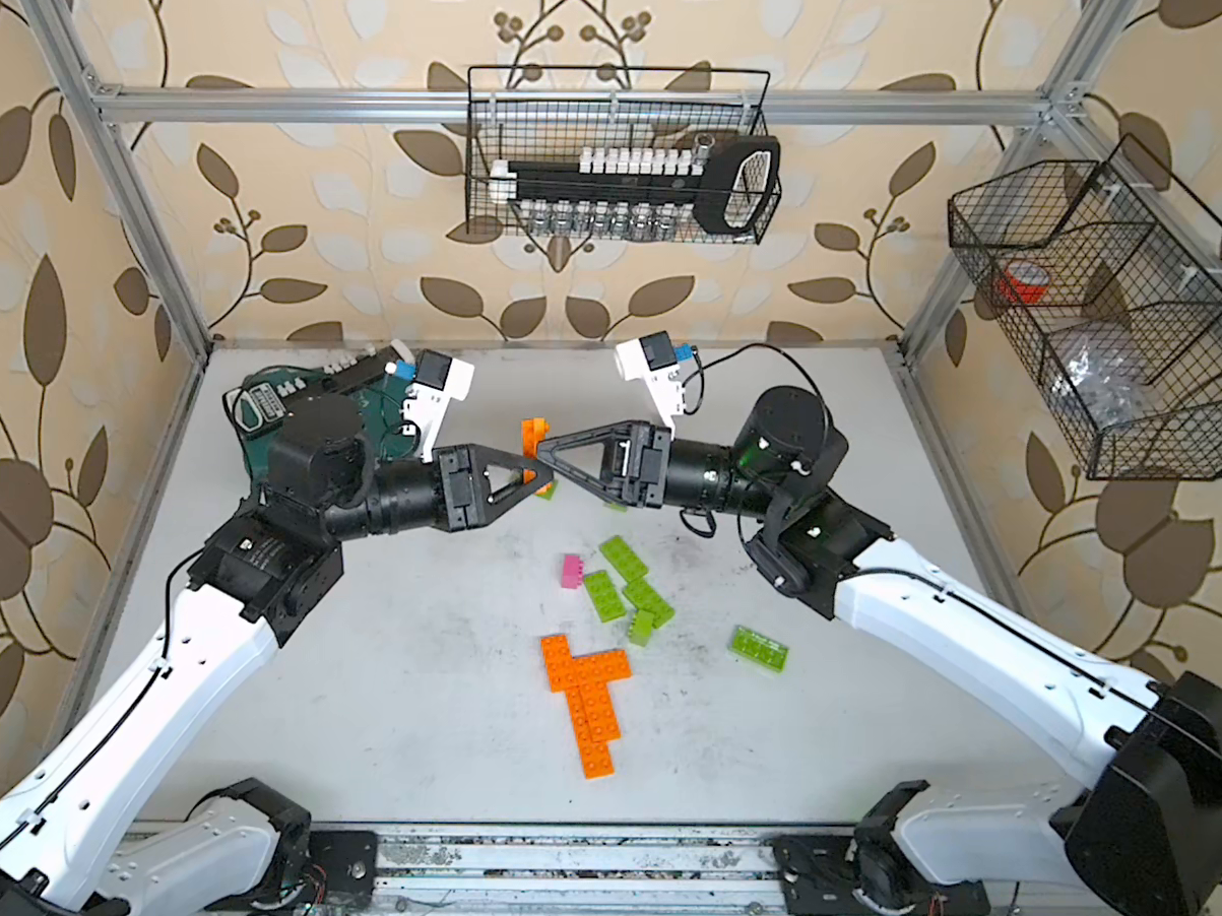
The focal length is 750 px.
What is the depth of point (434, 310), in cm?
121.7
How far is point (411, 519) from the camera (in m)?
0.583
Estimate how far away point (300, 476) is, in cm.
50.9
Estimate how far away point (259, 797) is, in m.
0.694
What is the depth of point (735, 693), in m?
0.878
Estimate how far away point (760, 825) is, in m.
0.798
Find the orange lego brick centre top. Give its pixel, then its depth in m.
(590, 669), 0.874 m
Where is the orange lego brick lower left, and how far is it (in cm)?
(596, 753), 82.7 cm
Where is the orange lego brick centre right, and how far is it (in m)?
(600, 718), 0.845 m
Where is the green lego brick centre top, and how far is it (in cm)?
(618, 551), 99.3 cm
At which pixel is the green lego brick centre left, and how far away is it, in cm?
(600, 586), 95.6 cm
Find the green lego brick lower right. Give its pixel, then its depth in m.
(762, 650), 0.904 m
